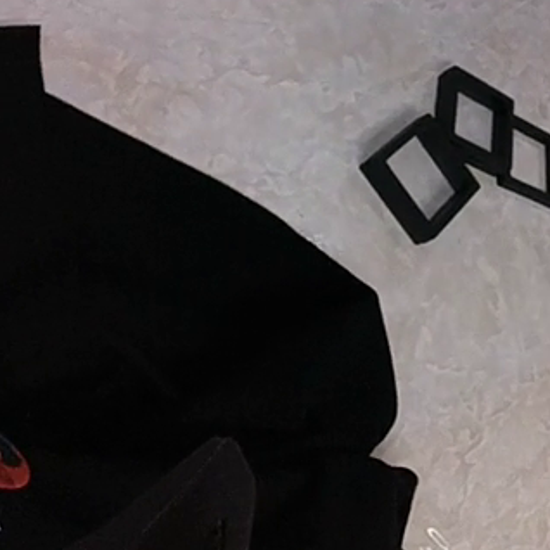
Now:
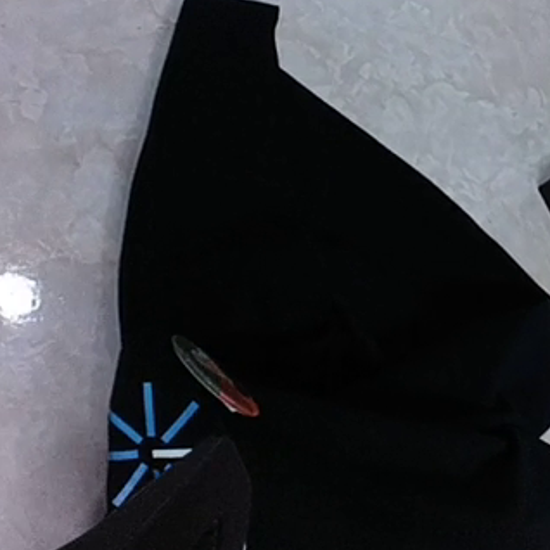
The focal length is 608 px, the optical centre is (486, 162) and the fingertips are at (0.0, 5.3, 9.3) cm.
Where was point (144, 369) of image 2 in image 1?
out of view
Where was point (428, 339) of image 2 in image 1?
[224, 365]
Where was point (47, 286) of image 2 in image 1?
out of view
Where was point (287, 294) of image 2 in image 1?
[64, 343]
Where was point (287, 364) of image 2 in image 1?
[76, 414]
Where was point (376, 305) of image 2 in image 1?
[164, 336]
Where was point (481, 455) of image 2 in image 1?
[279, 493]
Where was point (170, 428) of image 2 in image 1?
out of view
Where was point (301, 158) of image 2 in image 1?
[73, 188]
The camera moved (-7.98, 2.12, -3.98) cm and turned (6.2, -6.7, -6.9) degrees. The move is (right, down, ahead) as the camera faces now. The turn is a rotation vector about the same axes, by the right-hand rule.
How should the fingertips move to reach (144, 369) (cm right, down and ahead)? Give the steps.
Match in image 1: out of view, so can't triangulate
Depth by eye ≈ 19.3 cm
Right of the camera ≈ -12.7 cm
Down from the camera ≈ 7.7 cm
From the fingertips = (right, down, depth) - fingertips = (-12.7, 7.7, 19.3) - (0.0, 5.3, 9.3) = (-12.7, 2.4, 10.0) cm
Between the fingers? no
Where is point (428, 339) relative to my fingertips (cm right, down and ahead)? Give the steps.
Match in image 1: (224, 365)
Lens distortion: too large to triangulate
Depth by eye ≈ 31.4 cm
Right of the camera ≈ -3.1 cm
Down from the camera ≈ 9.5 cm
From the fingertips = (right, down, depth) - fingertips = (-3.1, 9.5, 31.4) - (0.0, 5.3, 9.3) = (-3.1, 4.2, 22.1) cm
Between the fingers? no
